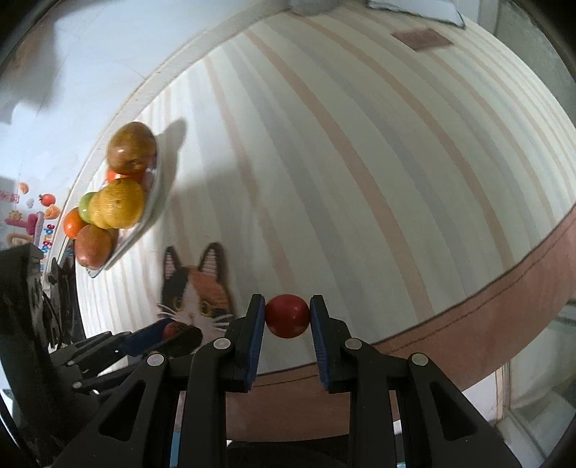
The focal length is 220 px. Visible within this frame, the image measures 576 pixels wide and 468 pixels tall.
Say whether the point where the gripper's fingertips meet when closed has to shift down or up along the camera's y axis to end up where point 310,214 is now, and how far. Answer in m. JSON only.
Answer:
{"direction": "up", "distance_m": 0.059}

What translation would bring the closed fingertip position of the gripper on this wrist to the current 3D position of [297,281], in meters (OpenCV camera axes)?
(0.007, -0.009, 0.035)

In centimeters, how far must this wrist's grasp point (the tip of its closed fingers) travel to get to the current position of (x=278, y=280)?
4.2

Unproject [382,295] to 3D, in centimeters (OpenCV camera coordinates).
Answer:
(6.6, 3.4, 14.0)

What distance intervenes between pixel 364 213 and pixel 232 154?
0.450ft

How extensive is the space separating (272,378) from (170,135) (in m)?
0.316

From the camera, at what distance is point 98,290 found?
11.76 inches

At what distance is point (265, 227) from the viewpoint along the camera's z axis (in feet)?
0.587

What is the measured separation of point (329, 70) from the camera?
174 mm

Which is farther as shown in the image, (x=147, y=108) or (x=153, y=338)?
(x=147, y=108)

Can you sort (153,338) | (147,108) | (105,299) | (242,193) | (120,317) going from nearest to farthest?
(153,338)
(242,193)
(120,317)
(105,299)
(147,108)

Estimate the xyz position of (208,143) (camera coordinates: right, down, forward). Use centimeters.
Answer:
(-8.7, -11.2, 21.8)

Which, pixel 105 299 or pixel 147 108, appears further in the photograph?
pixel 147 108

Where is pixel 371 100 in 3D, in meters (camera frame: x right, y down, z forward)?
(0.075, -0.127, 0.156)

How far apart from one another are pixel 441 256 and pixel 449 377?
0.093 m

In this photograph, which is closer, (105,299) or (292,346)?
(292,346)

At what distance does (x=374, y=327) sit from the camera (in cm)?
13.9

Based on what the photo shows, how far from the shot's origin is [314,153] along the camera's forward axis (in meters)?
0.170

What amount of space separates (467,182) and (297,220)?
13.9cm

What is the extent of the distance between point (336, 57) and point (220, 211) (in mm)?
210

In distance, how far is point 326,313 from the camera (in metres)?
0.102

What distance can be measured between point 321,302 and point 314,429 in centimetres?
13.4

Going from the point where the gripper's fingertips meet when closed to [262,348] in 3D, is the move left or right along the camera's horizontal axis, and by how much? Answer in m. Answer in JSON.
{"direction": "left", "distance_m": 0.021}

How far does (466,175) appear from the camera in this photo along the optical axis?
4.82 inches

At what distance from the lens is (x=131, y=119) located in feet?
1.038

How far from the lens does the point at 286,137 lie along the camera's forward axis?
18.2cm

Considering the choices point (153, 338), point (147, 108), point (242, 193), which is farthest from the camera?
point (147, 108)
